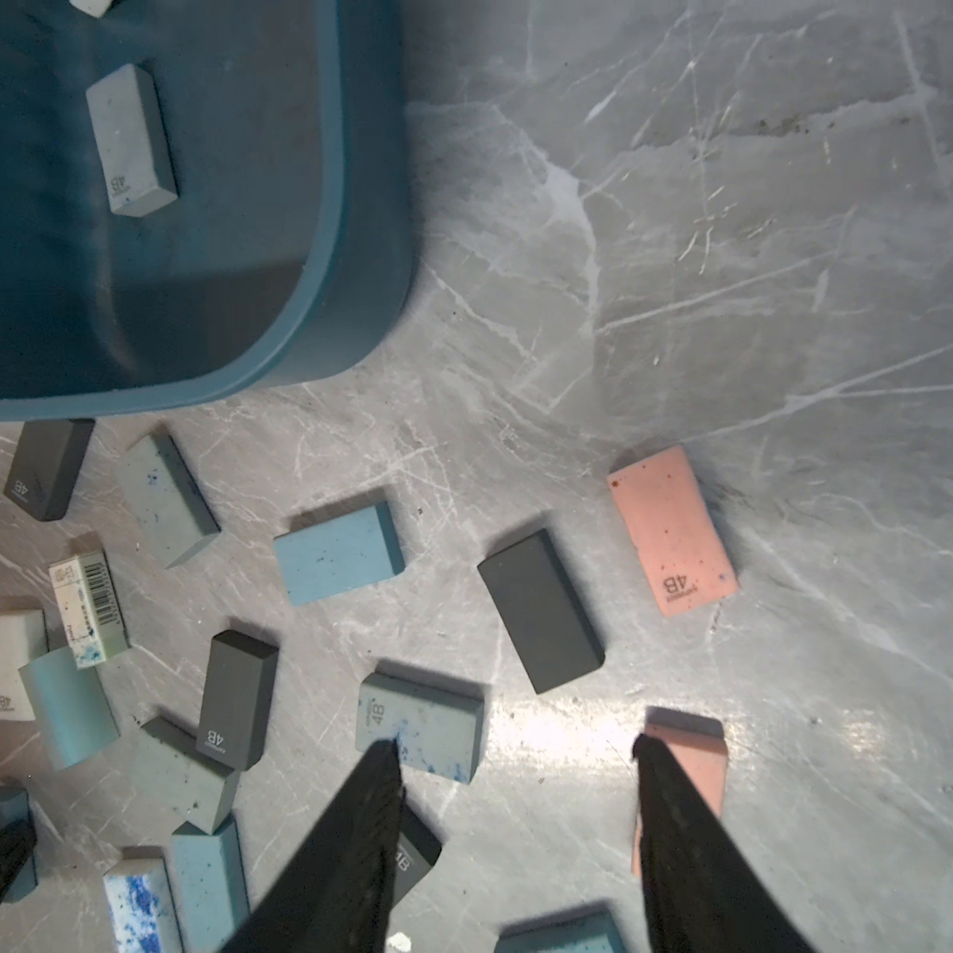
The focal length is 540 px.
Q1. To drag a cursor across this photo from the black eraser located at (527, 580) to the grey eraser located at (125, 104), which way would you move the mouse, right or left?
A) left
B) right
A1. A

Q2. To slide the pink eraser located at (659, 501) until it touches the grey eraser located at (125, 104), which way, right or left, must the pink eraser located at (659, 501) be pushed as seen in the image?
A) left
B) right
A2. A

